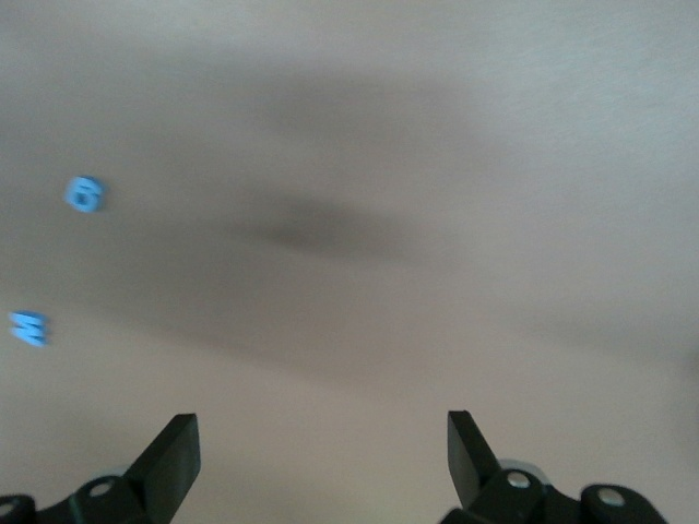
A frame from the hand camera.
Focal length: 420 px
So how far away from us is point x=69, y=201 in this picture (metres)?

approximately 0.375 metres

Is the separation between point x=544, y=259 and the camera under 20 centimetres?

nope

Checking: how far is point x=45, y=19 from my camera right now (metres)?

approximately 0.317 metres

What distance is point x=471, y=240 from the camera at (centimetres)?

approximately 31.6 centimetres

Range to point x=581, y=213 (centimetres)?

approximately 29.2 centimetres

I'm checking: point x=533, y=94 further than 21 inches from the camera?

nope

